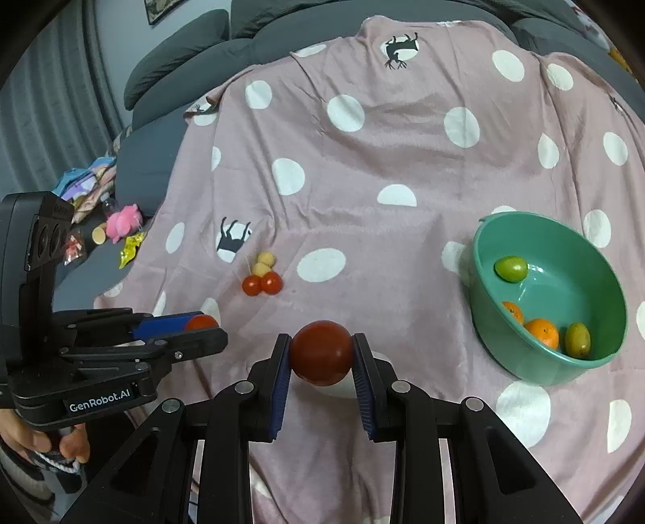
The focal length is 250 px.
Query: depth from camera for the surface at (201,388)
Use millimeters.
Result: 201 mm.
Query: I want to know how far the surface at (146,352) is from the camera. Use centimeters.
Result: 9.9 cm.
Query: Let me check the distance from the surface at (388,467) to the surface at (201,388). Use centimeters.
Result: 18.0 cm.
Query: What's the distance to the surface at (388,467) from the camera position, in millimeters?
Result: 144 mm.
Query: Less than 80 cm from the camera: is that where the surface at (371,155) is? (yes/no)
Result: Yes.
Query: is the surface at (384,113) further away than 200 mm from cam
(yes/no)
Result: Yes.
